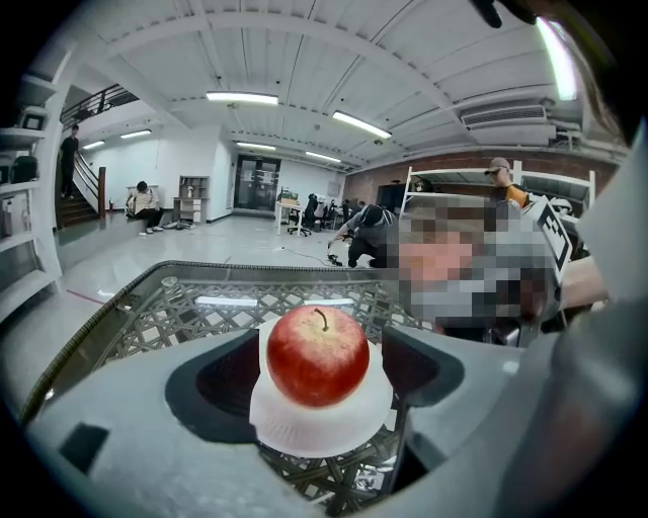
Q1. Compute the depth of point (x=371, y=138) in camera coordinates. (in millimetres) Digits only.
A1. 3441

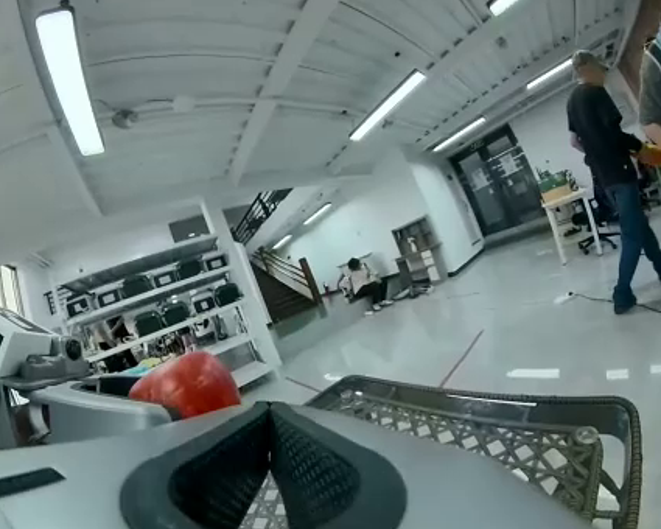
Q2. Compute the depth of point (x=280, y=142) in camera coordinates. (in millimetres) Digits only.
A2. 3219

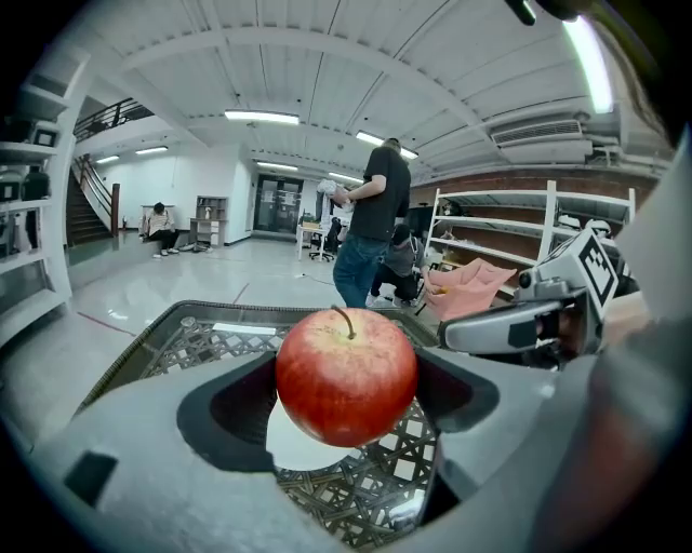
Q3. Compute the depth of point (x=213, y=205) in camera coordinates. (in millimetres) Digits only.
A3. 3495

